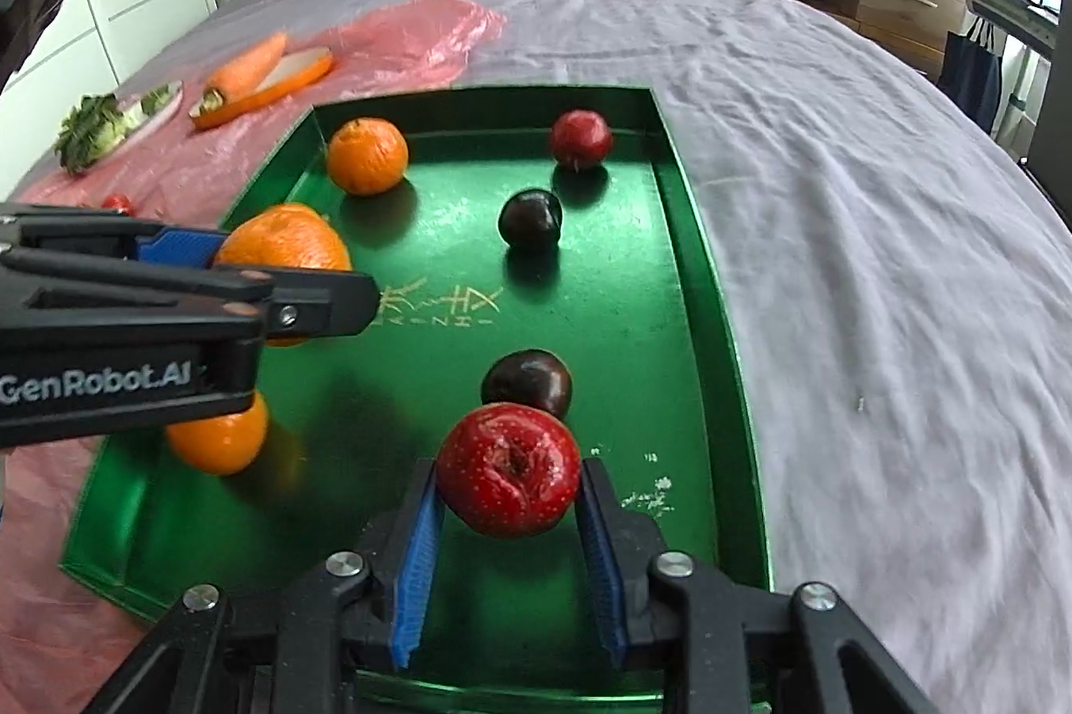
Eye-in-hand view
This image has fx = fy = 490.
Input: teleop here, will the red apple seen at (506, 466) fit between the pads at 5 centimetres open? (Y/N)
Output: Y
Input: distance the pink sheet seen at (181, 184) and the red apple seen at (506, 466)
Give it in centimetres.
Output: 34.2 centimetres
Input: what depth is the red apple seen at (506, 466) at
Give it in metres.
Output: 0.098 metres
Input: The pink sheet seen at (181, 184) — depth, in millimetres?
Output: 291 millimetres
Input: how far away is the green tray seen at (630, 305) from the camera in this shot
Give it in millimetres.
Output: 190 millimetres
